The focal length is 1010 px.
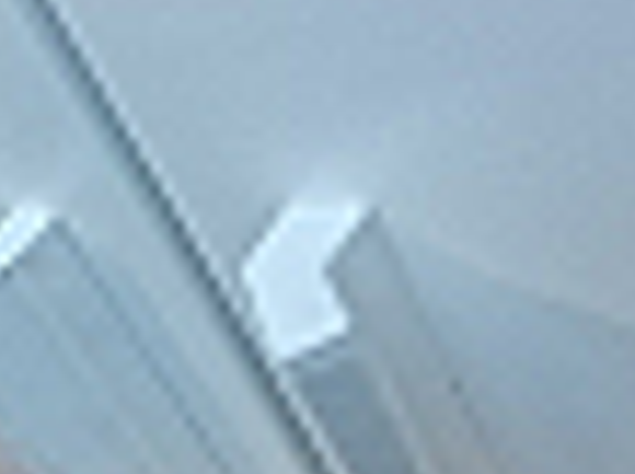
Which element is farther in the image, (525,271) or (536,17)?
(525,271)

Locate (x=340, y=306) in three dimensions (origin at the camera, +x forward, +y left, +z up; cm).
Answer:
(13.4, -0.3, -0.9)

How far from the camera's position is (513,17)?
0.396ft

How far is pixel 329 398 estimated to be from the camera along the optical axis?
135 millimetres

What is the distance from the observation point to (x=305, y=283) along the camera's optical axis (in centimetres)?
14.1

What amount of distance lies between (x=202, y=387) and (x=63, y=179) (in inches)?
2.00

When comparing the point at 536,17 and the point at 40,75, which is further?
the point at 40,75

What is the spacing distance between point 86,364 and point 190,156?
0.187 feet

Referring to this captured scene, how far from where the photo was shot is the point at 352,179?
0.148 metres

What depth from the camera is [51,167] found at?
179 millimetres

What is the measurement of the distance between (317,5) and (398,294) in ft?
0.147

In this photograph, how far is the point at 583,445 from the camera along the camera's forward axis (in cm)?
16.1

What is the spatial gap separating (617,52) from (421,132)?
1.05 inches

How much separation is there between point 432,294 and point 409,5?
4.7 cm

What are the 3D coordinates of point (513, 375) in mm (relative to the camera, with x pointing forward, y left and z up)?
(159, -27, -21)

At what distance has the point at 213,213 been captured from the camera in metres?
0.167

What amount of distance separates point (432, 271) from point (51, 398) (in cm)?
8.3

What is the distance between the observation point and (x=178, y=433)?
0.210 meters

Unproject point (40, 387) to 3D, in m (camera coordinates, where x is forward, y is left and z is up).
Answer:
(0.192, 0.054, -0.029)

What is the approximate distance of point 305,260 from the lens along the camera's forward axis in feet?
0.474
